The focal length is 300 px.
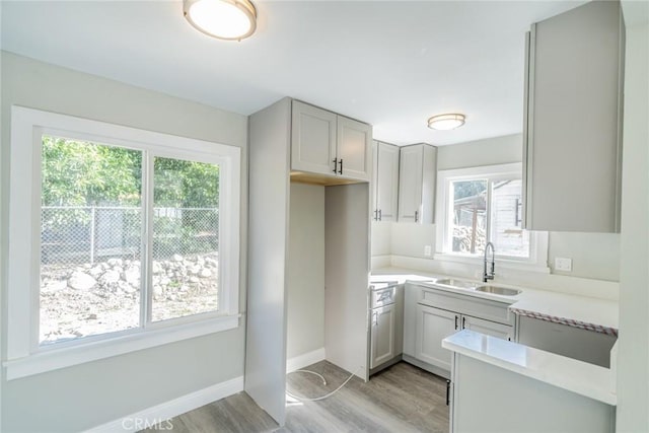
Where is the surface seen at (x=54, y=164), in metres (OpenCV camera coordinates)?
(-1.67, -0.32, 1.87)

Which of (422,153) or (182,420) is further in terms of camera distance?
(422,153)

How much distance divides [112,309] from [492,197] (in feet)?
11.6

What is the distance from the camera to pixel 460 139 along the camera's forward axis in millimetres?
3334

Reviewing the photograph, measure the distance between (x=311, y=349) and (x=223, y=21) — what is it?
9.71 feet

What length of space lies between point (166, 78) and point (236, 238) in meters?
1.28

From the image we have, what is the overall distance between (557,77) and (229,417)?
114 inches

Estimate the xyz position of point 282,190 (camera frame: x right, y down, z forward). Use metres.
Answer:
(-0.32, -0.20, 2.27)

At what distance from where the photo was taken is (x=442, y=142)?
347 cm

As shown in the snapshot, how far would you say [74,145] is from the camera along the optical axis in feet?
6.39

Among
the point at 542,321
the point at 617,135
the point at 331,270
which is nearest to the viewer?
the point at 617,135

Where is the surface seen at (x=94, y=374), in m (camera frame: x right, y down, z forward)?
(-1.48, 1.02, 1.95)

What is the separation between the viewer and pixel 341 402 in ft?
8.23

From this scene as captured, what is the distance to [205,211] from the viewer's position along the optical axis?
251 cm

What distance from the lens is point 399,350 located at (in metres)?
3.15

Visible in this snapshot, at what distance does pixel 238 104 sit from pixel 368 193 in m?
1.38

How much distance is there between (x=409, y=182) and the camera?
11.6 ft

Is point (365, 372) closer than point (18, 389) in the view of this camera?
No

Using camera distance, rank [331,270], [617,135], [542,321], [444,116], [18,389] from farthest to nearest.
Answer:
[331,270] > [444,116] > [542,321] > [18,389] > [617,135]

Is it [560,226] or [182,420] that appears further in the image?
[182,420]

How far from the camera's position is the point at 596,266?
8.33 ft

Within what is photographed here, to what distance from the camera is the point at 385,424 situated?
2.23 meters

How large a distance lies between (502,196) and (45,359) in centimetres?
391
